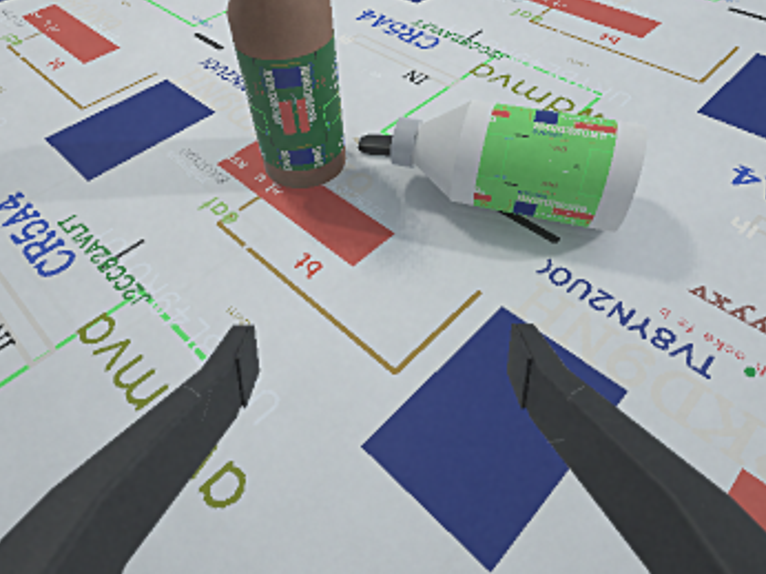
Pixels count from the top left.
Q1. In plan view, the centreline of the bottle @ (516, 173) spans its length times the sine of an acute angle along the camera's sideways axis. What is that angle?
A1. 71 degrees

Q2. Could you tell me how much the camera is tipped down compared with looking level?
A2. 53 degrees

